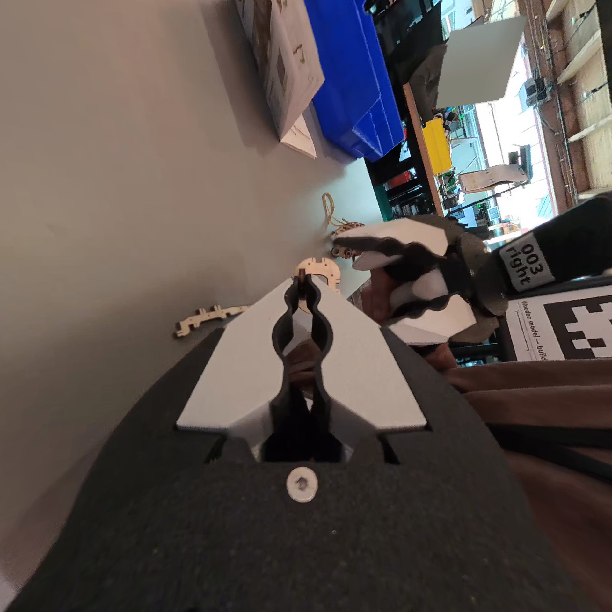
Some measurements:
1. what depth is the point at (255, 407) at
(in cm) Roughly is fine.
about 7 centimetres
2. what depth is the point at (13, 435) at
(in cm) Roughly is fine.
about 10 centimetres
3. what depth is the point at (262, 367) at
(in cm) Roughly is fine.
about 8 centimetres
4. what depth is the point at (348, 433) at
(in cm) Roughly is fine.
about 7 centimetres
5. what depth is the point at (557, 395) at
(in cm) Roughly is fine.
about 23 centimetres
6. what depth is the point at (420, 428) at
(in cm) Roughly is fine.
about 6 centimetres
